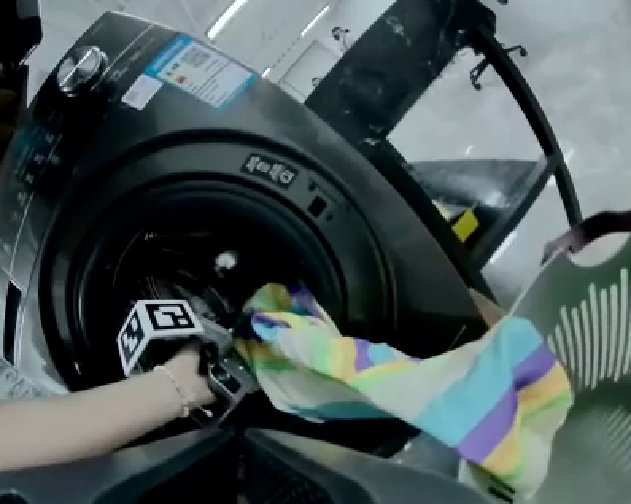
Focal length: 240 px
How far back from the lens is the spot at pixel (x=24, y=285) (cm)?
16.7
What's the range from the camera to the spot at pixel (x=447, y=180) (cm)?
89.2
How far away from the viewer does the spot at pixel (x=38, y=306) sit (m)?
0.175
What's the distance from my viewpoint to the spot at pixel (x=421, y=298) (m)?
0.346
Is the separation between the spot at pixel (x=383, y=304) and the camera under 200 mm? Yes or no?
No.
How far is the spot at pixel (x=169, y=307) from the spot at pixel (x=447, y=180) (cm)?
98.2
